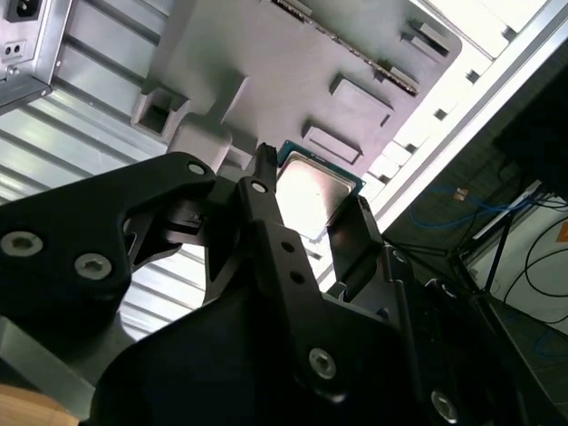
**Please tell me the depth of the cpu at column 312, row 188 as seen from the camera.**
approximately 14.5cm

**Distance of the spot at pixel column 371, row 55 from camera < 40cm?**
yes

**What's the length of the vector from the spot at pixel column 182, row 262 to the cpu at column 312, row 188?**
approximately 32.1cm

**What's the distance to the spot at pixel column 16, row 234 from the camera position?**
approximately 6.3cm

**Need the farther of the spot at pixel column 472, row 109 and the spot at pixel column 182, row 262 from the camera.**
the spot at pixel column 182, row 262

